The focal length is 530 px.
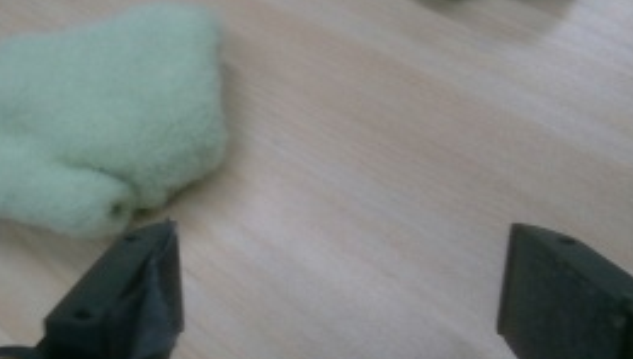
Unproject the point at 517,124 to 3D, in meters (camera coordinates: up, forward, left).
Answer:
(0.016, 0.161, -0.060)

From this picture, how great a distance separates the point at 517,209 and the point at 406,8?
87 mm

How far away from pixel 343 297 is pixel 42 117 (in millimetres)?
98

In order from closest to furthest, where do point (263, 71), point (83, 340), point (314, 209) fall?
point (83, 340), point (314, 209), point (263, 71)

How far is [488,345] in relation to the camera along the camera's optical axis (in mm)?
125

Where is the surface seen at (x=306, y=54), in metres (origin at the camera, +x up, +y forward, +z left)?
(0.042, 0.184, 0.004)

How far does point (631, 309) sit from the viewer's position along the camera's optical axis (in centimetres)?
6.8

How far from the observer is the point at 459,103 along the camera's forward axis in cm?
16.7

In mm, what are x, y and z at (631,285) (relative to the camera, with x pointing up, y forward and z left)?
(-15, 73, -43)

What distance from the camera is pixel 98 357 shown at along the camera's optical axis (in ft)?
0.204

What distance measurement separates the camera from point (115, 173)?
0.139m

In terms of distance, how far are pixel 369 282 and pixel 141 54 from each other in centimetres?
9.6

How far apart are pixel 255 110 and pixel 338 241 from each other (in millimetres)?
55

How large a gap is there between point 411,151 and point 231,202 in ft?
0.180

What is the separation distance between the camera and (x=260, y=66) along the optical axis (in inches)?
7.18

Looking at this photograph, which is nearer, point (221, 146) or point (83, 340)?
point (83, 340)

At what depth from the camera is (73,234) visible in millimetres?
135

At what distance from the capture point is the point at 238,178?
0.157 metres

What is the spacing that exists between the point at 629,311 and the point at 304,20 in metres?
0.152

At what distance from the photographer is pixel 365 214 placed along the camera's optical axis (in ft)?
0.484

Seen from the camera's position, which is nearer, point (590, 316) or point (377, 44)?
point (590, 316)

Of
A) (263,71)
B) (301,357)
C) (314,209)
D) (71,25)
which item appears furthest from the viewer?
(71,25)

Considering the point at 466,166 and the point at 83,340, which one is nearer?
the point at 83,340
